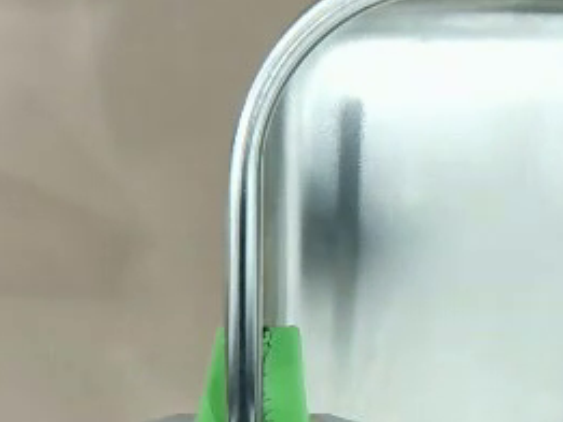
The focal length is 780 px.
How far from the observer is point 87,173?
1.112 ft

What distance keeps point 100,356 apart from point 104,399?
0.023m

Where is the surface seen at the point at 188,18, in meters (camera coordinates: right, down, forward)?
(-0.039, -0.083, 0.327)

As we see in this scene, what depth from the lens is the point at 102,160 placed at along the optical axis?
338 mm

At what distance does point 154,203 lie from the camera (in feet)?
1.133

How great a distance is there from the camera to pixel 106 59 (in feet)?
1.074

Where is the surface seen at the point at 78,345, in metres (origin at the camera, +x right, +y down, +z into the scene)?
(-0.095, 0.065, 0.358)

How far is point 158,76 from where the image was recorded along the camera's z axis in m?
0.332

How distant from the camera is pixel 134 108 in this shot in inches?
13.16

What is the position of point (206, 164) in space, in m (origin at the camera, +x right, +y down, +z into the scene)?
(-0.033, -0.020, 0.343)

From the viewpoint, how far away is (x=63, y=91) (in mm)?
329

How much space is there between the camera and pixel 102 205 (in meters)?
0.343

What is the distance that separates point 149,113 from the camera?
33.5 centimetres
